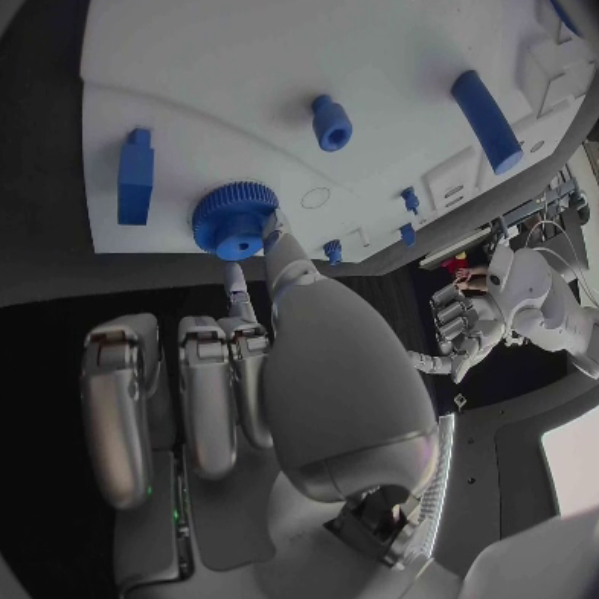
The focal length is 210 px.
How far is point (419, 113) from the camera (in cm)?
7.3
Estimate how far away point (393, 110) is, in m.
0.071
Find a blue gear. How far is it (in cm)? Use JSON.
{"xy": [238, 220], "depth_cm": 11.7}
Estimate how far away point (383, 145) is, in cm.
9.4
